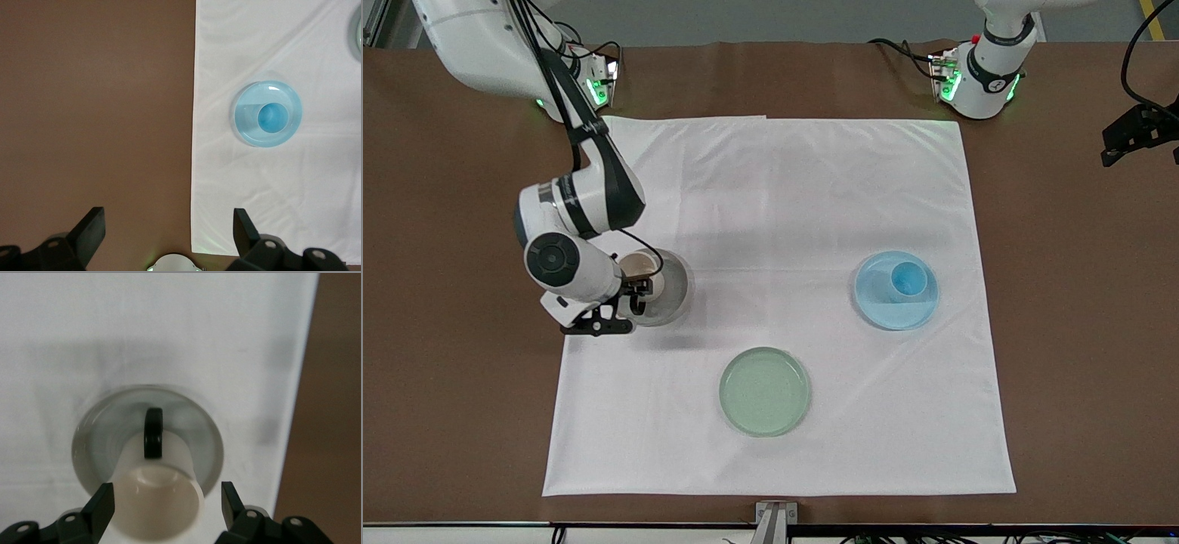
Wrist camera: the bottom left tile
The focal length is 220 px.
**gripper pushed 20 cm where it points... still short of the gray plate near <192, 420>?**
no

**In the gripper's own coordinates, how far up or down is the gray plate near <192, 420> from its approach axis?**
3.6 cm up

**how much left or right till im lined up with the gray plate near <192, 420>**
2.4 cm right

